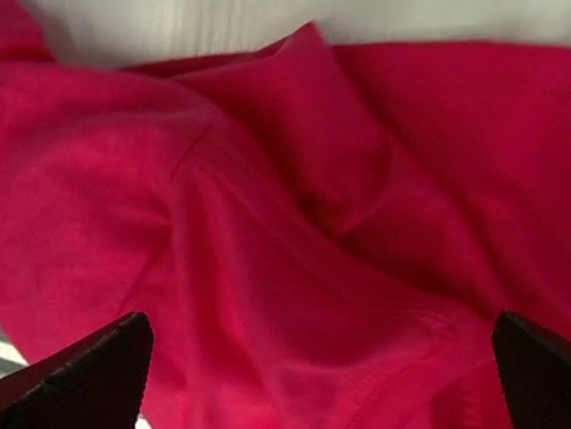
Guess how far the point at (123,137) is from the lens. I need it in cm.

Depth: 17.7 cm.

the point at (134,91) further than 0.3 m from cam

No.

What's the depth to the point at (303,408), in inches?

Depth: 7.7 in.

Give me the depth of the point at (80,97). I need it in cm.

That's 18.9 cm.

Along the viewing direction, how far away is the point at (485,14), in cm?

I'd estimate 18.7 cm.

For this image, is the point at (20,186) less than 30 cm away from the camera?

Yes.

